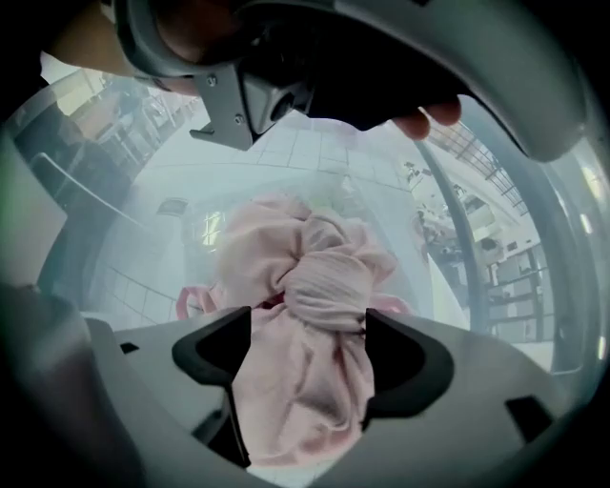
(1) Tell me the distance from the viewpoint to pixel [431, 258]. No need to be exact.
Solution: around 24 cm
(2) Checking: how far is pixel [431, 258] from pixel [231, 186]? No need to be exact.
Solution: around 43 cm
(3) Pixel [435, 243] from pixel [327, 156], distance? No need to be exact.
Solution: around 32 cm
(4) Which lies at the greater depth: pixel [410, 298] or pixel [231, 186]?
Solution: pixel [231, 186]
